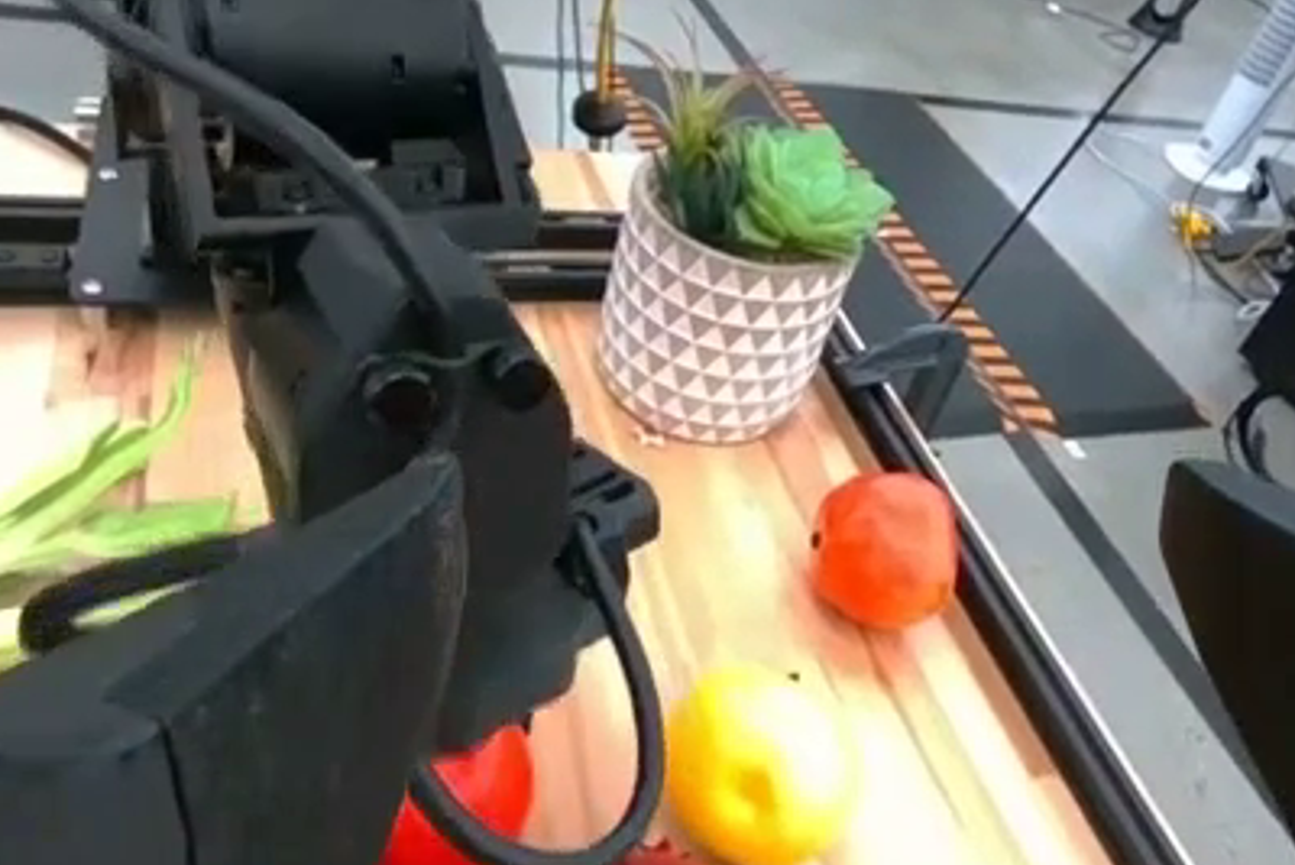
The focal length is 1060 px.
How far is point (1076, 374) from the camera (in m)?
2.23
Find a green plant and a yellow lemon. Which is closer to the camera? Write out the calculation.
Green plant: at (817, 202), depth ≈ 53.5 cm
Yellow lemon: at (759, 743), depth ≈ 39.0 cm
Compare the depths: 39.0 < 53.5
Answer: yellow lemon
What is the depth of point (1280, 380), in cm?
225.5
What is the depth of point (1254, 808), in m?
1.48
